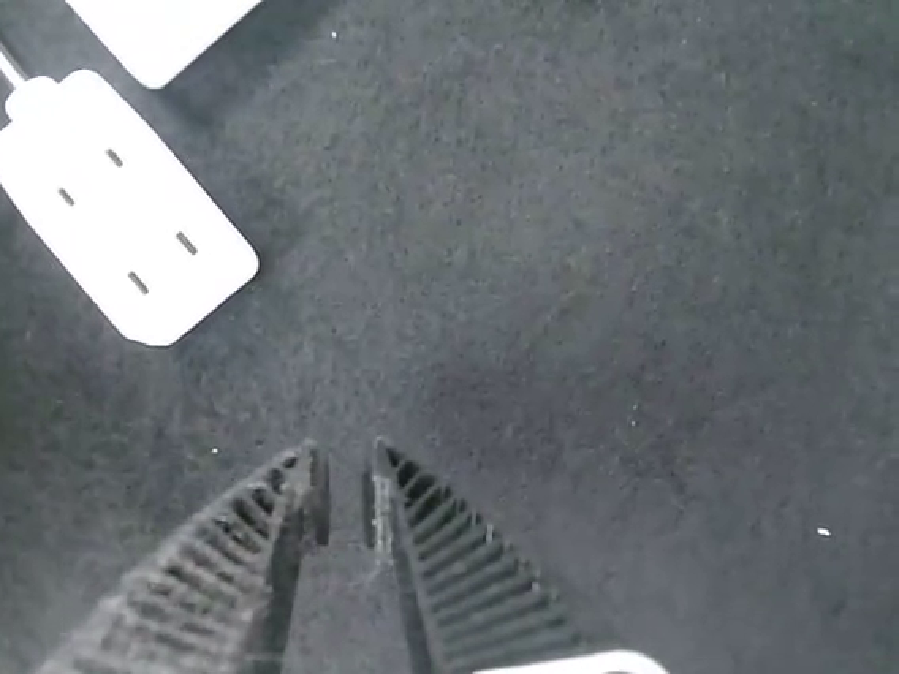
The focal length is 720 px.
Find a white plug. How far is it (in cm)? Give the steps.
Location: (92, 177)
Edges: (19, 208), (134, 111)
Apparent span = √((134 - 19)² + (208 - 111)²) = 150 px
Physical span ≈ 3.0 cm
Depth = focal length · physical span / apparent span = 720 · 3.0 / 150 = 14.4 cm
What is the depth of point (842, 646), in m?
0.167
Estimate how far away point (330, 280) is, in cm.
15.7
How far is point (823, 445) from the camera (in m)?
0.164
